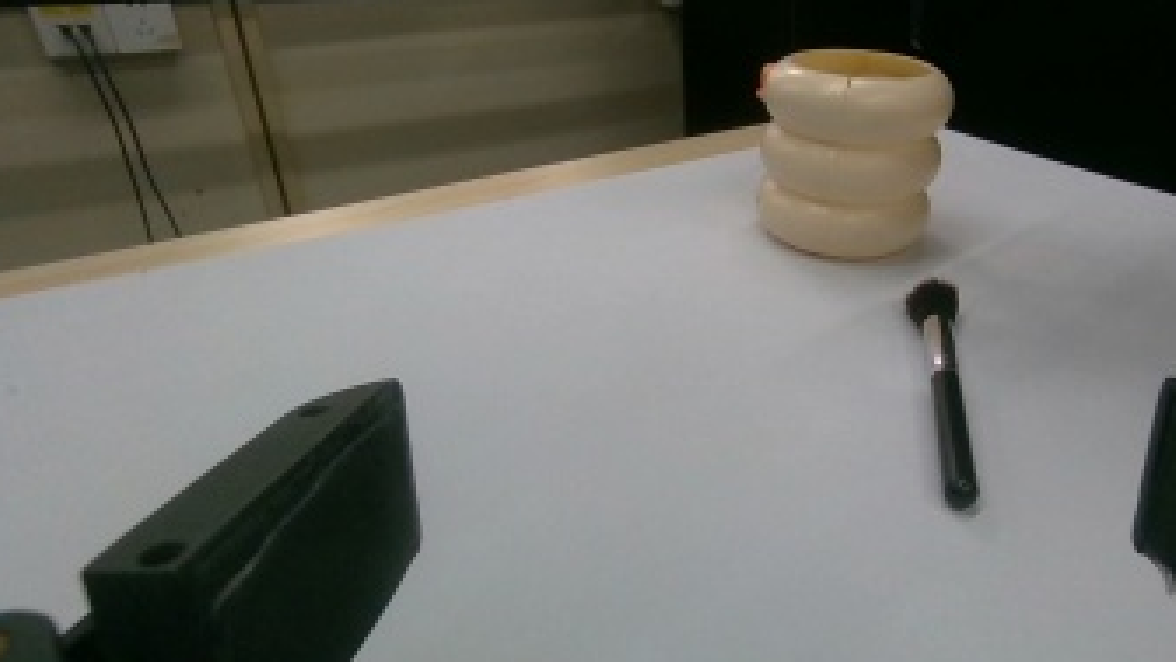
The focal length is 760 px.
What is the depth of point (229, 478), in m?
0.067
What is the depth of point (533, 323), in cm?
35.8
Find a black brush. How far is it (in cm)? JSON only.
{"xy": [946, 397], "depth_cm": 30.0}
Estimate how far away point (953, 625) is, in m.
0.220
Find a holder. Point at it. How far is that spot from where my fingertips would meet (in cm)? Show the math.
Where the fingertips would meet: pixel (761, 409), depth ≈ 11.4 cm
Holder: pixel (852, 155), depth ≈ 39.6 cm
Forward = object depth - fingertip depth = 39.6 - 11.4 = 28.2 cm
Right of the fingertips ≈ 7.1 cm
Down from the fingertips ≈ -11.3 cm
Total distance = √(forward² + right² + down²) = √(28.2² + 7.1² + (-11.3)²) = 31.2 cm
